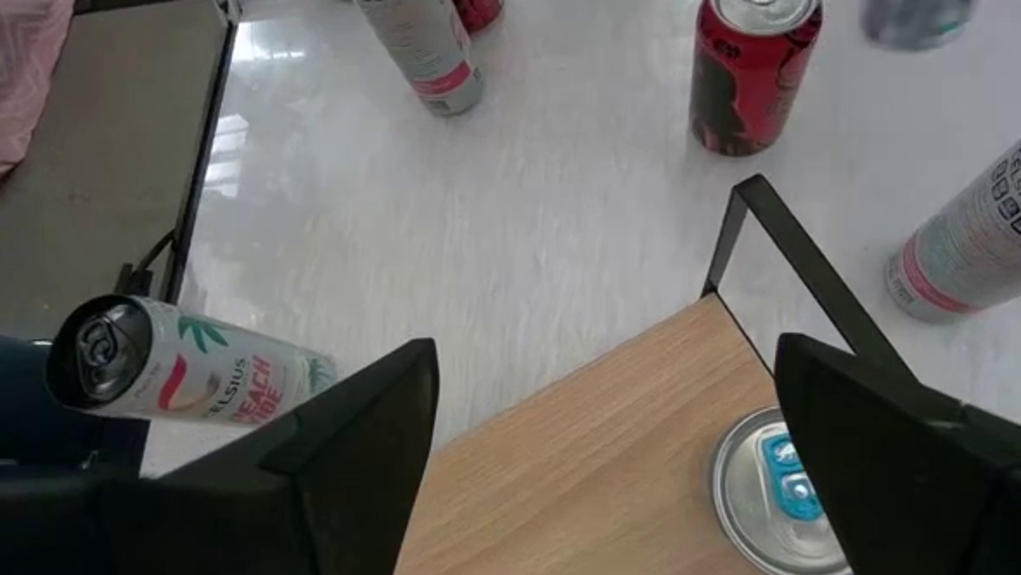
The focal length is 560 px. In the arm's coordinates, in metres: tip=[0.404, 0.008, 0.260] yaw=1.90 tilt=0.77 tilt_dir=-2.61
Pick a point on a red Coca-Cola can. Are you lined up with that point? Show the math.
Red Coca-Cola can: at (758, 18)
Where the gripper would land if lowered straight down: (649, 459)
Offset right in the picture ≈ 0.072 m
Offset up in the picture ≈ 0.204 m
Picture right, in the arm's axes = (cos(yaw), sin(yaw)) = (cos(1.90), sin(1.90)) = (-0.323, 0.946)
Picture up, in the arm's axes = (-sin(yaw), cos(yaw)) = (-0.946, -0.323)
Move = offset right * picture right + offset up * picture up = 0.072 * (-0.323, 0.946) + 0.204 * (-0.946, -0.323) = (-0.216, 0.002) m
Goal = tip + move = (0.404, 0.008) + (-0.216, 0.002) = (0.188, 0.010) m
Distance to move = sqrt((-0.216)^2 + 0.002^2) = 0.216 m
Lined up (within 0.02 m)? 0.216 >= 0.02, so no
